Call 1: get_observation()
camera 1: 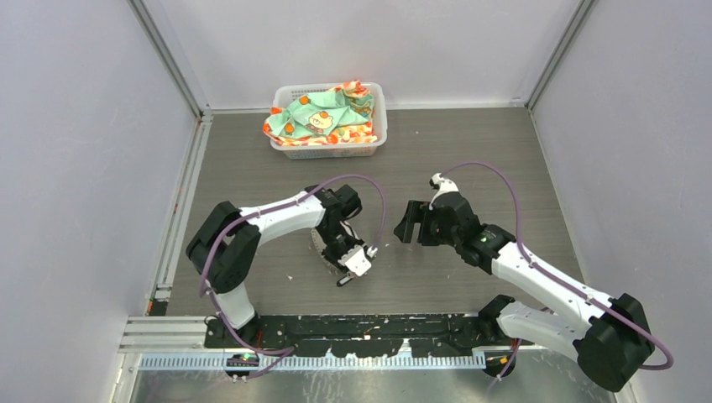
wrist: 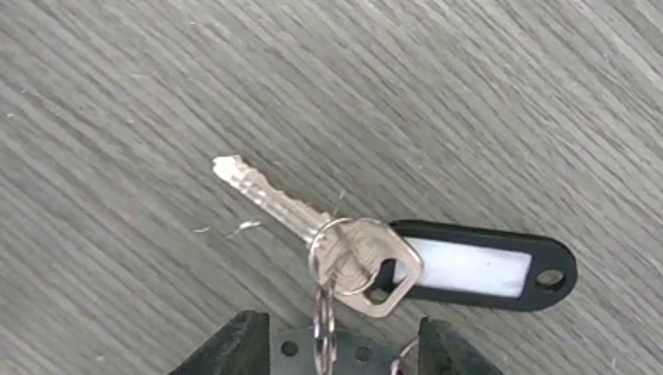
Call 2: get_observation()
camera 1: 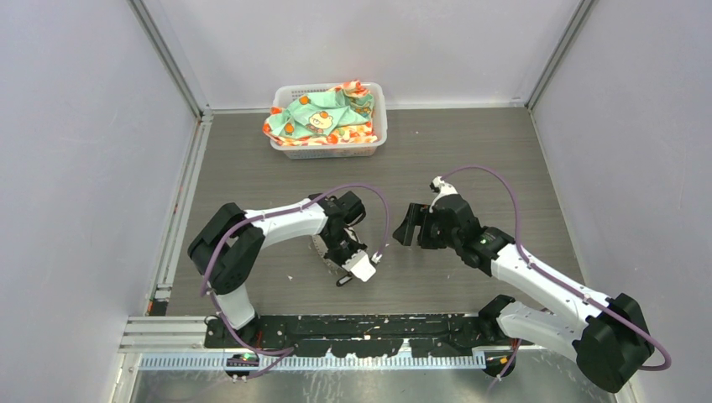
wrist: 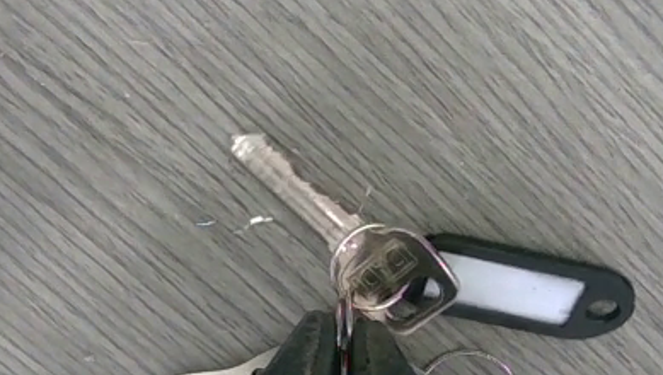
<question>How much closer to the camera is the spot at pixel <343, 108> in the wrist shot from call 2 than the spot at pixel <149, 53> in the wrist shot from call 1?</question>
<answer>2.4 centimeters.</answer>
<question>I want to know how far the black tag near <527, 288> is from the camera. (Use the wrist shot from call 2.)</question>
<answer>14.8 centimeters.</answer>
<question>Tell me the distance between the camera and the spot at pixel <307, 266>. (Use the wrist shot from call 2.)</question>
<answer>15.4 centimeters.</answer>
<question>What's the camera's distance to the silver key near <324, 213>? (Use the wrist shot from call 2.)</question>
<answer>15.1 centimeters.</answer>
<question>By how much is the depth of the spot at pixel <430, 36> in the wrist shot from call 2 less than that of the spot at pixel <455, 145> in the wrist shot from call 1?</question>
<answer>2.8 centimeters.</answer>
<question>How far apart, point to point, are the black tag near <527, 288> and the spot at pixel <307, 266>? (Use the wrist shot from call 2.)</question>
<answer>4.5 centimeters.</answer>
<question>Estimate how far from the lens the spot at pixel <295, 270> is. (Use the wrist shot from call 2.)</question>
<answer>15.4 centimeters.</answer>
